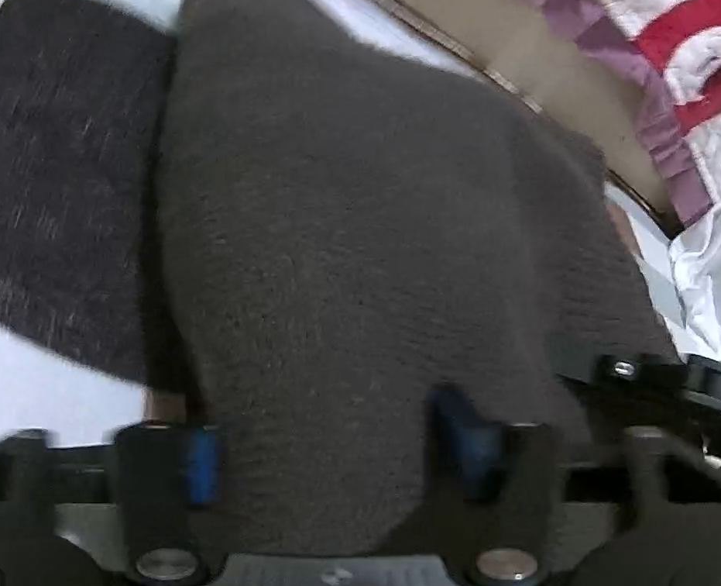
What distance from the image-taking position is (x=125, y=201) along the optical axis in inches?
6.32

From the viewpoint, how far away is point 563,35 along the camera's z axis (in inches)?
17.95

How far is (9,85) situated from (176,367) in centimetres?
10.2

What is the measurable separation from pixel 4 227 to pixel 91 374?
0.149ft

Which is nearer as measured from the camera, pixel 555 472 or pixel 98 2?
pixel 555 472

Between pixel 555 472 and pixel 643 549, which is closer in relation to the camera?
pixel 643 549

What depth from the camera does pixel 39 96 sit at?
0.503 feet

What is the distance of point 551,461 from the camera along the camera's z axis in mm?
86

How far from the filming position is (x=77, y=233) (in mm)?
146

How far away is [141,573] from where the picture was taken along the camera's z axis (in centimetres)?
6.1

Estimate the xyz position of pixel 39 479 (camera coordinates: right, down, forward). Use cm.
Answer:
(-4.7, 2.8, 7.4)

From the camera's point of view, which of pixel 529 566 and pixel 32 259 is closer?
pixel 529 566

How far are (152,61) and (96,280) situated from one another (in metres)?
0.095

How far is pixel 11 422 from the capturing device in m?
0.113

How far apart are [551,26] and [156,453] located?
485mm

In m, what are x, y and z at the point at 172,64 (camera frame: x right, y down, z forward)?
(-0.070, -0.085, 0.198)

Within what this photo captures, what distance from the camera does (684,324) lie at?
0.508 m

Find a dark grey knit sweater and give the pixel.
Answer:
[365,209]
